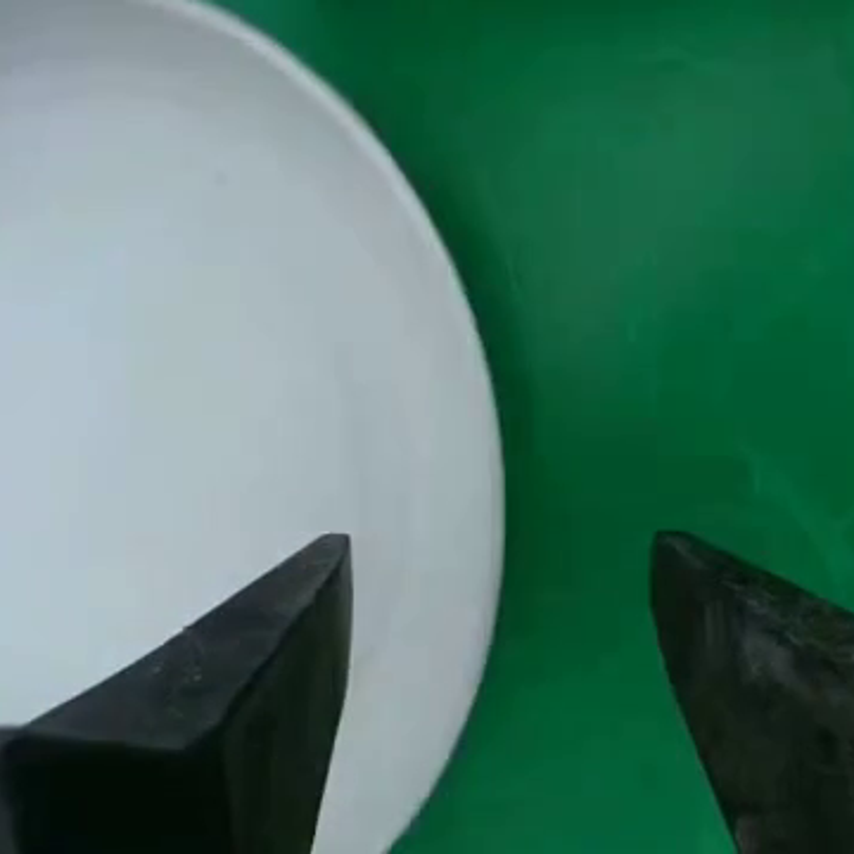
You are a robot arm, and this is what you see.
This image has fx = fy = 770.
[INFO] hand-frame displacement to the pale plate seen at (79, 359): Left: 0.090 m; up: 0.013 m; forward: 0.070 m
